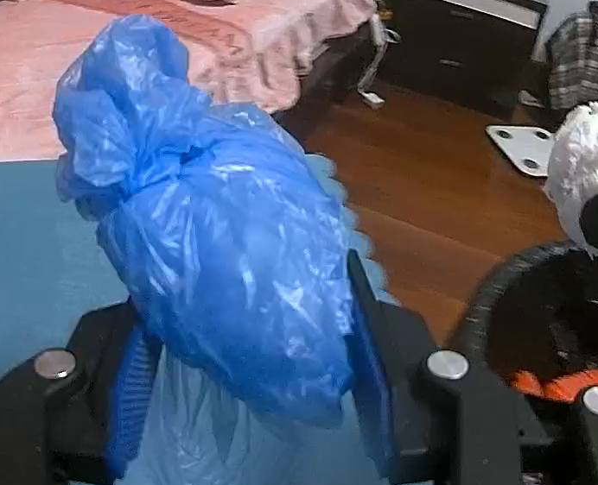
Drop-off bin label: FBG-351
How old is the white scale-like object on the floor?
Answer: Can't tell from the photo.
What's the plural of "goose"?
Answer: Geese
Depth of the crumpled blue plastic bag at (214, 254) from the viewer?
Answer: 91 mm.
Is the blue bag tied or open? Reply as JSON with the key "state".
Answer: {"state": "tied"}
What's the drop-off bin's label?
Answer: FBG-351
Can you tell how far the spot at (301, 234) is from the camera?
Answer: 99 mm.
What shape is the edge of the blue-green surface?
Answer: Its edge is scalloped, with a row of rounded bumps.
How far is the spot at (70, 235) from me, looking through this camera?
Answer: 405 mm.
